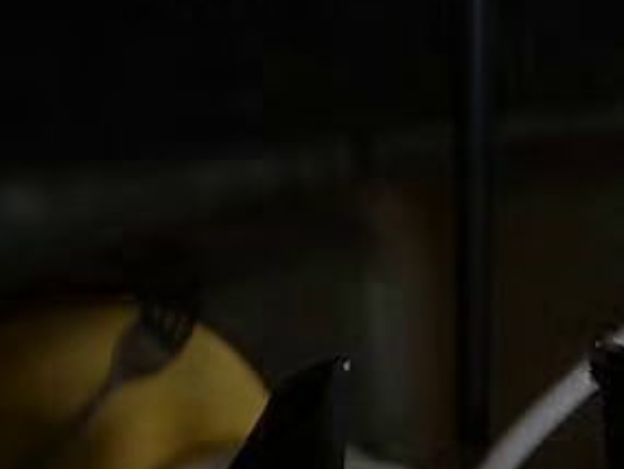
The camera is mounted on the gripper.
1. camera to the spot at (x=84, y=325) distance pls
24.7 cm, roughly.
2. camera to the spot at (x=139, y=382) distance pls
25.4 cm, roughly.
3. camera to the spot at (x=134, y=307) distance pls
25.3 cm, roughly.
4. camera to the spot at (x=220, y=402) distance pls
26.6 cm, roughly.
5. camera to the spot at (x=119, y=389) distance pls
25.0 cm, roughly.
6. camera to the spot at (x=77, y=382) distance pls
24.3 cm, roughly.
